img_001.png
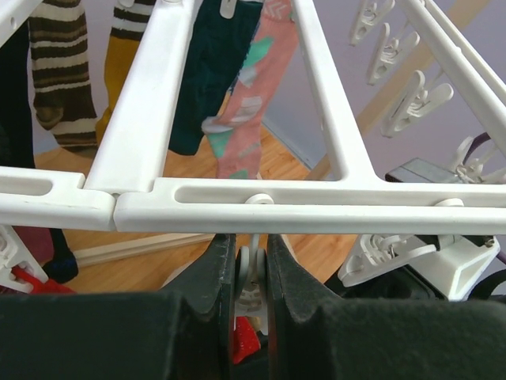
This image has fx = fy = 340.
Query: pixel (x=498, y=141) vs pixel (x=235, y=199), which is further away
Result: pixel (x=498, y=141)
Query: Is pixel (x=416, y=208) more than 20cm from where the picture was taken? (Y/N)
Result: N
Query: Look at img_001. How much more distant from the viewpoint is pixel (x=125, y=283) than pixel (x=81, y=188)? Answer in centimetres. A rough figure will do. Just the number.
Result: 44
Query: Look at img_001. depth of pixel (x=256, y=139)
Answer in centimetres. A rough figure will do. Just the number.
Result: 54
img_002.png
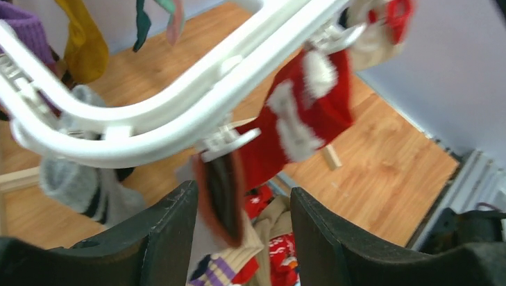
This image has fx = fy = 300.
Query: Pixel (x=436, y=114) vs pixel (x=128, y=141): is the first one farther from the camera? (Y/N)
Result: Y
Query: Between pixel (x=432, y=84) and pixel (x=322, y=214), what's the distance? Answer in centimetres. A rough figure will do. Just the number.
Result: 77
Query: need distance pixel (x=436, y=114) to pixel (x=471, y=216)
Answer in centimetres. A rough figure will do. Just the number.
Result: 36
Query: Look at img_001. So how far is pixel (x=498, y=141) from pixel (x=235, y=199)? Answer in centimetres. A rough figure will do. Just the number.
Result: 13
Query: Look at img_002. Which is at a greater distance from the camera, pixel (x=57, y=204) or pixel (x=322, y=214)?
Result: pixel (x=57, y=204)
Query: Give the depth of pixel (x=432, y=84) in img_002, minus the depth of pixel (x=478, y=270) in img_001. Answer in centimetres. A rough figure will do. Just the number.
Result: 56
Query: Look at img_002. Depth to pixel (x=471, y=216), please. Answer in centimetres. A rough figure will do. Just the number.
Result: 50
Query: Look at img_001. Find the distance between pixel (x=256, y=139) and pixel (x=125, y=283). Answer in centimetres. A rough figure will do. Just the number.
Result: 32
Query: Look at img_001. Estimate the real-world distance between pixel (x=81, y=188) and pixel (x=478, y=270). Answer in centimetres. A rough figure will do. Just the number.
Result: 20
